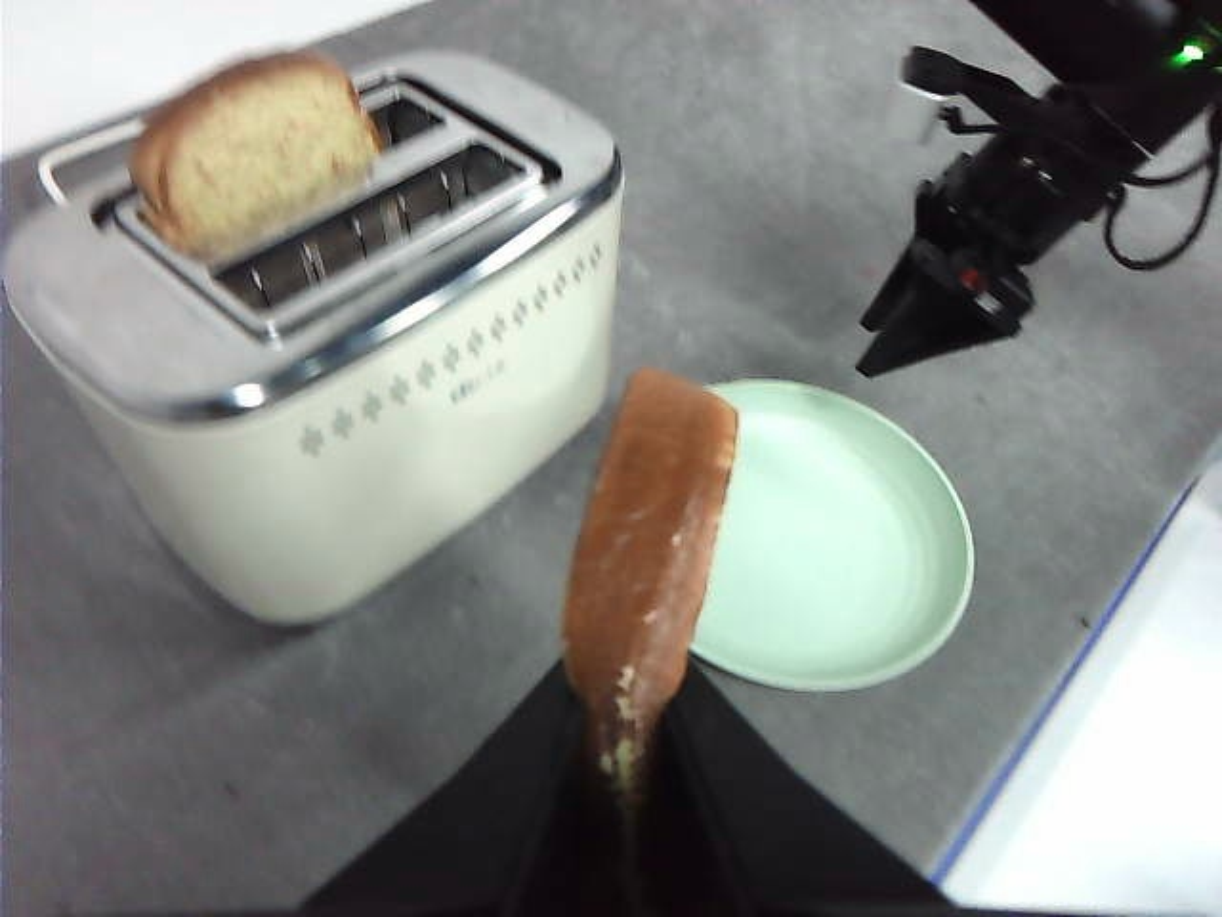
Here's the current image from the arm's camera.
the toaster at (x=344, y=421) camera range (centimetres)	34
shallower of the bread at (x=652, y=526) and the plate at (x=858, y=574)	bread
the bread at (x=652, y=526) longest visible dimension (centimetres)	5
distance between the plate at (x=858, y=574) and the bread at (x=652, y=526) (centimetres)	41
